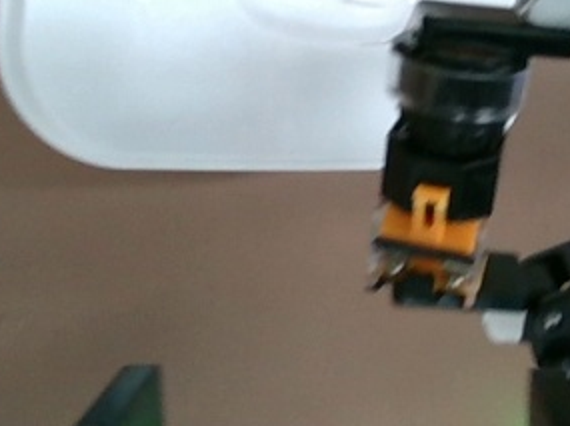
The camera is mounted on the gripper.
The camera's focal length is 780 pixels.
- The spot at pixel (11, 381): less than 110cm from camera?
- yes
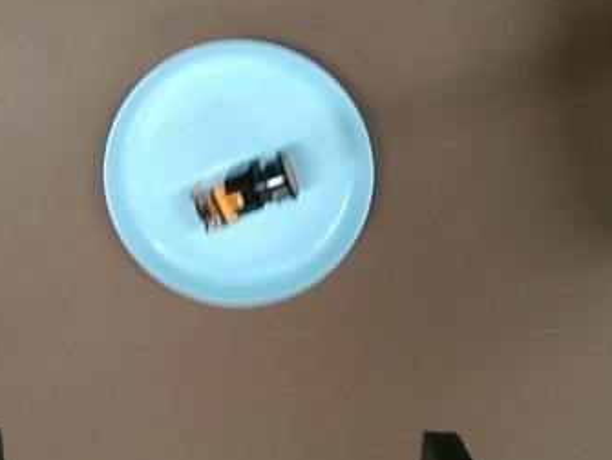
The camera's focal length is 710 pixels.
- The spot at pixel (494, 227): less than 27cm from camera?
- no
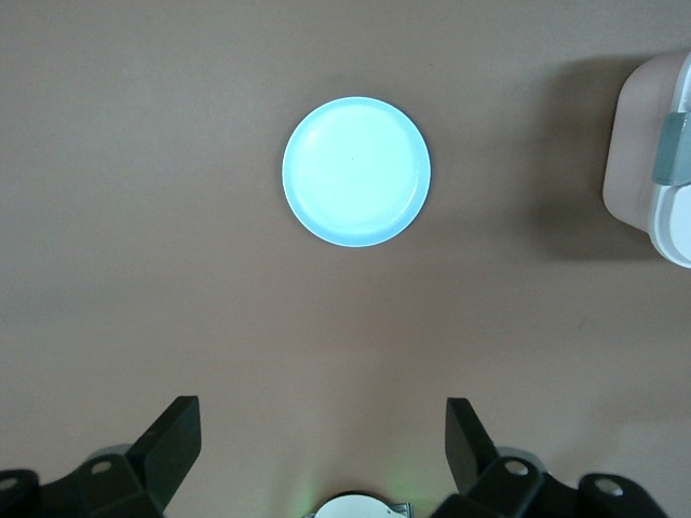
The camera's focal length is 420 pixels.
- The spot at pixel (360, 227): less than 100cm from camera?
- yes
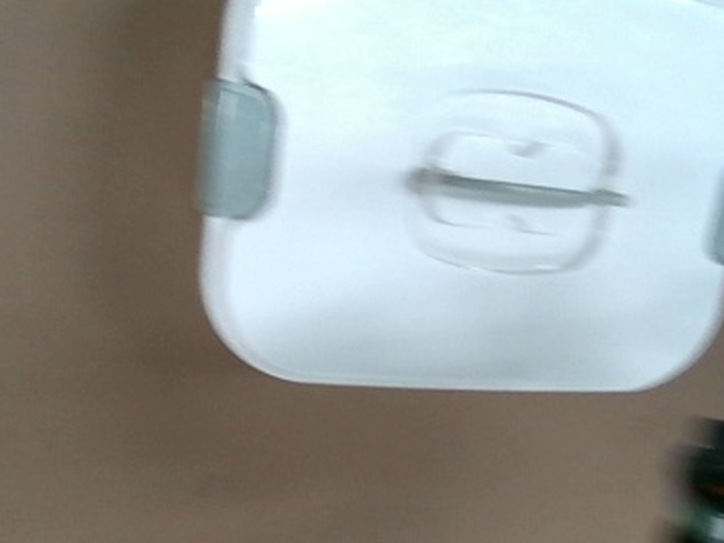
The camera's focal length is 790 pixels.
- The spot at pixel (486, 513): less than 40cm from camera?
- no
